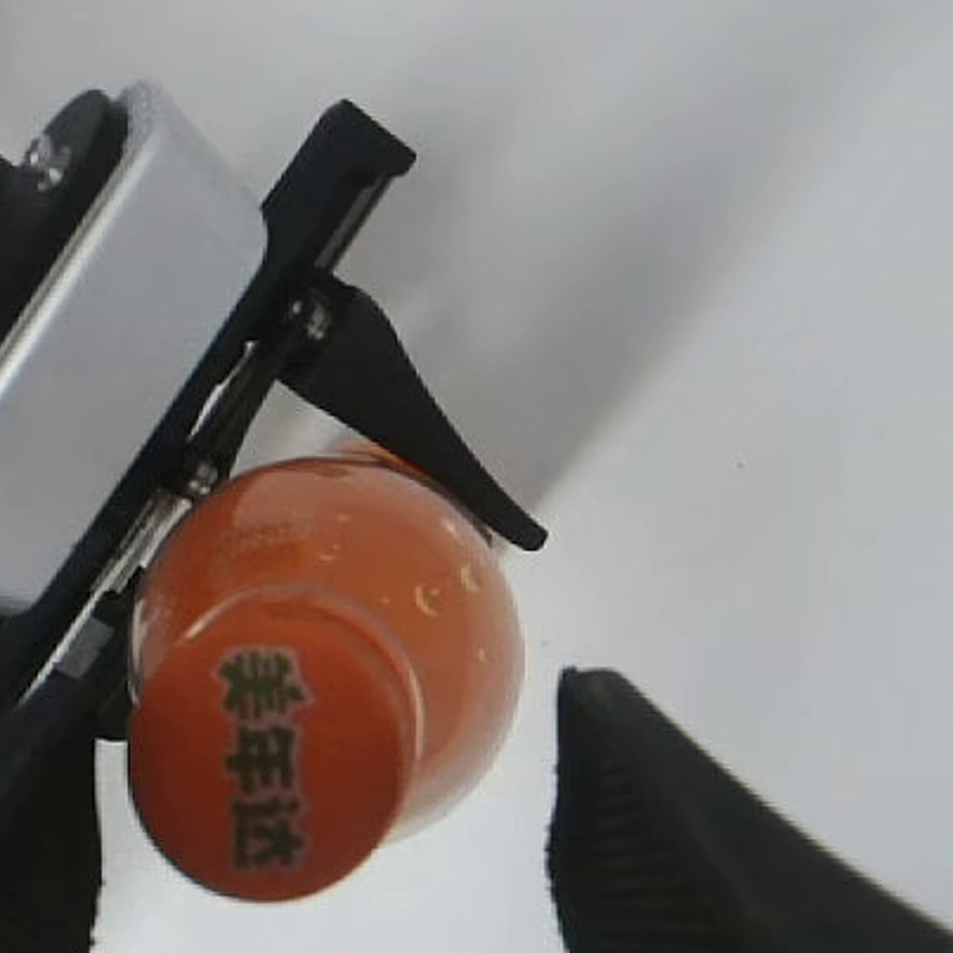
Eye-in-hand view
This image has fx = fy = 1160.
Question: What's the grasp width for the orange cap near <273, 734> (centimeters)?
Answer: Somewhere near 3.0 cm.

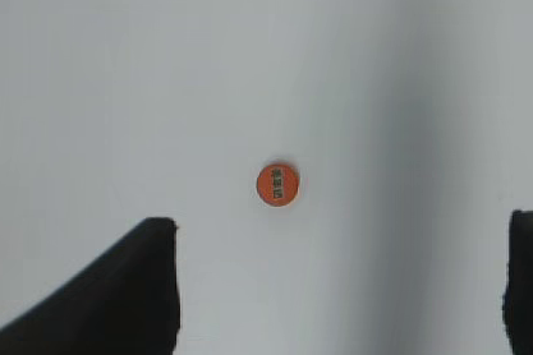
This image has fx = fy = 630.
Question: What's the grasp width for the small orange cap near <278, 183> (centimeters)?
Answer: Somewhere near 2.8 cm.

